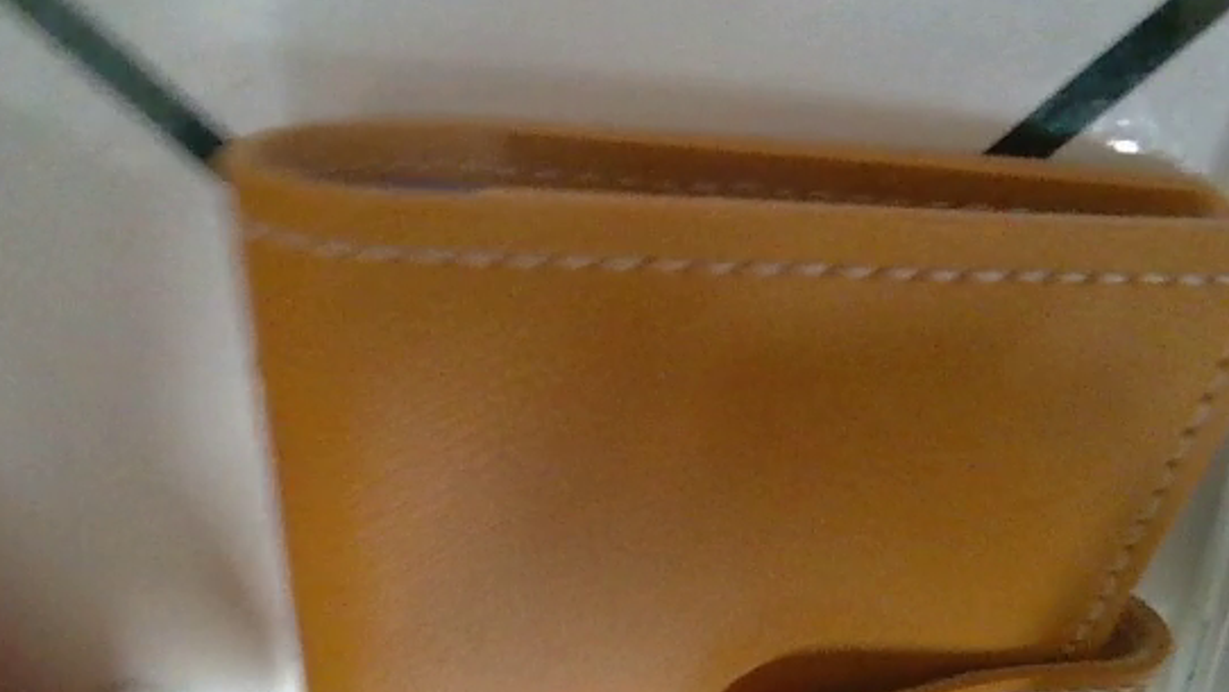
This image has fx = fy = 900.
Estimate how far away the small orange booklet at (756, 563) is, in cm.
7.5
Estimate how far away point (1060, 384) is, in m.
0.064
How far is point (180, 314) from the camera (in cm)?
7.9
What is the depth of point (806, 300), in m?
0.061
